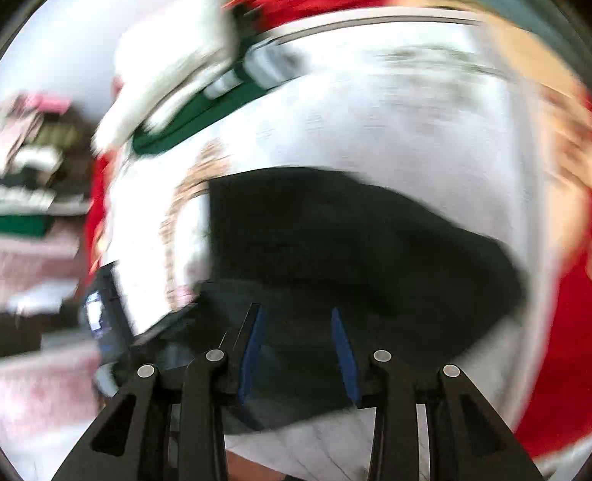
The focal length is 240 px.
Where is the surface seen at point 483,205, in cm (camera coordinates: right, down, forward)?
(14.5, -3.0, 14.0)

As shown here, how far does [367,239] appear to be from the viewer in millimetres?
180

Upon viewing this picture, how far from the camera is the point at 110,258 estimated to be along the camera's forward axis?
39.8 centimetres

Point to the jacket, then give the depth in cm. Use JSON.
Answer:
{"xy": [357, 239], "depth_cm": 18.3}

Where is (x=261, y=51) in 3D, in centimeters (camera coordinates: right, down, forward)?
(-4.4, -24.8, 23.3)

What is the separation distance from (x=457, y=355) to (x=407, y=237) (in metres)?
0.108

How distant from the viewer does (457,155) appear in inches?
5.87

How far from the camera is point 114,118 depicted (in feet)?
0.710

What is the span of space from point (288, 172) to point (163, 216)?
202 millimetres

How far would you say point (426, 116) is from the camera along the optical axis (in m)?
0.160

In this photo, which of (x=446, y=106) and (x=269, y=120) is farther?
(x=269, y=120)

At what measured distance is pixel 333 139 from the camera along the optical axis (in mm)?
196

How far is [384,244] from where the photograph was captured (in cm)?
17.4

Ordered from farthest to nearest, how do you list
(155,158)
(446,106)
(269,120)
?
(155,158) > (269,120) > (446,106)

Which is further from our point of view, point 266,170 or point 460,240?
point 266,170

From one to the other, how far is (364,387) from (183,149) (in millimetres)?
339

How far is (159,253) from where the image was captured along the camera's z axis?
302 mm

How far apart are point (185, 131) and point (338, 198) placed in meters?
0.242
